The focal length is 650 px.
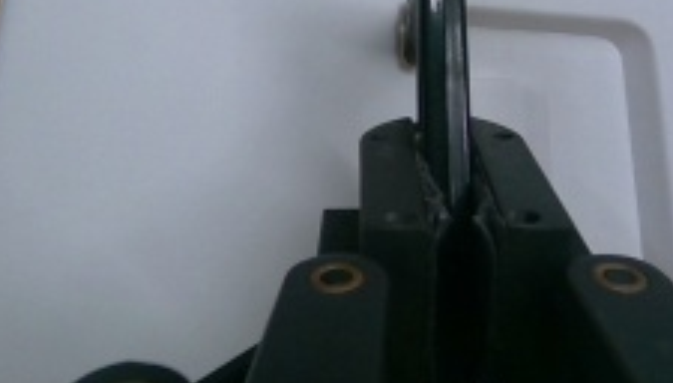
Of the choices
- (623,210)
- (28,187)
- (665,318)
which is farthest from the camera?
(623,210)

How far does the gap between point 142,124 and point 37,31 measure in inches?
1.45

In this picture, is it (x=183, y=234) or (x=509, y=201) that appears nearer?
(x=509, y=201)

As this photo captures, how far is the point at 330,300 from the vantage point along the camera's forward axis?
0.226ft

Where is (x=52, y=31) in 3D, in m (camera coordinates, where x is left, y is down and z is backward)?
(0.065, -0.037, -0.150)

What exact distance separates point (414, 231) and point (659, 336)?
0.093ft

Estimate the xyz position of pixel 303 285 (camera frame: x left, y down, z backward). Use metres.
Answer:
(0.003, 0.010, -0.071)

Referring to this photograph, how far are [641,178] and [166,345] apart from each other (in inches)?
5.03

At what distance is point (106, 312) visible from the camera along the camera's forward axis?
122mm

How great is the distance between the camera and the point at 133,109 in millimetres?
139

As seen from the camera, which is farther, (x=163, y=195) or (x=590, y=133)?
(x=590, y=133)

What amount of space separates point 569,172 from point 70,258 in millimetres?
123

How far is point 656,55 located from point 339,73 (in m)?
0.090

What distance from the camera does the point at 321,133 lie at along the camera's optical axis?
15.0 centimetres

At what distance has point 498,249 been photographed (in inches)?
3.03

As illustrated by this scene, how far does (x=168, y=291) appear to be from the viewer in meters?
0.127

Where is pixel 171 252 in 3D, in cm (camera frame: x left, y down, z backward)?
(3.2, 1.2, -13.0)

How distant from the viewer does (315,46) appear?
0.159 m

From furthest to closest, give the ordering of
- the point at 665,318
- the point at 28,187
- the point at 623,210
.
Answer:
the point at 623,210 → the point at 28,187 → the point at 665,318

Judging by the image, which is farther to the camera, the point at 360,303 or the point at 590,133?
the point at 590,133

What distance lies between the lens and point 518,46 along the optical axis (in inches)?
6.94

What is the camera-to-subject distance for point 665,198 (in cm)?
16.6

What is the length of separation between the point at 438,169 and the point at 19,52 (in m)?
0.105
